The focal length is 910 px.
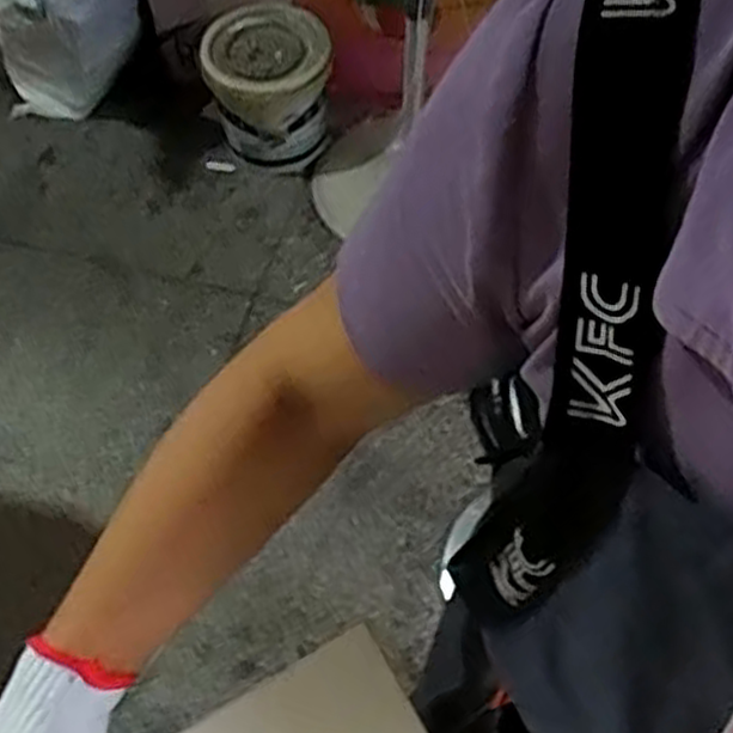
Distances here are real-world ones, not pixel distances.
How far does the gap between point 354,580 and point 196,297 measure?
60.3 centimetres

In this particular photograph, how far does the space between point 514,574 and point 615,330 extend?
0.372 ft

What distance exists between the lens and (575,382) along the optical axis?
27.5 centimetres

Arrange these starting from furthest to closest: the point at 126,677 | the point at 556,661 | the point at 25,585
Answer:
the point at 25,585 > the point at 126,677 > the point at 556,661

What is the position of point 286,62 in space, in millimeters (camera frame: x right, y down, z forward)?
(-148, -560, 1682)

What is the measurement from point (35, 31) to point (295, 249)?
24.38 inches

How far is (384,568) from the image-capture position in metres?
1.402

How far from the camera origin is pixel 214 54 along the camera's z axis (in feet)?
5.536

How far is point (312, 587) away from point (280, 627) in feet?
0.254

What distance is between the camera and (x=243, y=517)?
1.535 ft

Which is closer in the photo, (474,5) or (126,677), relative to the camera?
(126,677)

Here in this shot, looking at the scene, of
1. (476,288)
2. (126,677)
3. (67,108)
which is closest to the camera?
(476,288)

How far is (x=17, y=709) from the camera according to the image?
0.445m

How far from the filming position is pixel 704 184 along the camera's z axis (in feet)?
0.764

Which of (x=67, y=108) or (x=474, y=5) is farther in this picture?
(x=67, y=108)

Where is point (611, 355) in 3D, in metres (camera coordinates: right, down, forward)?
(0.072, -0.003, 0.268)

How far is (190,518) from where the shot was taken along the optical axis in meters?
0.452

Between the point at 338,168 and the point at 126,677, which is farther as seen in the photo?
the point at 338,168

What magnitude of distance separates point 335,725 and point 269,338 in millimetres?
224

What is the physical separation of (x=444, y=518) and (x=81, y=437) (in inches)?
24.95

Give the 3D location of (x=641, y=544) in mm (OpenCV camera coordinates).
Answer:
(85, 55, 280)

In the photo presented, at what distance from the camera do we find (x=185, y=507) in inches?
17.71

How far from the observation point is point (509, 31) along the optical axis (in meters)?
0.273
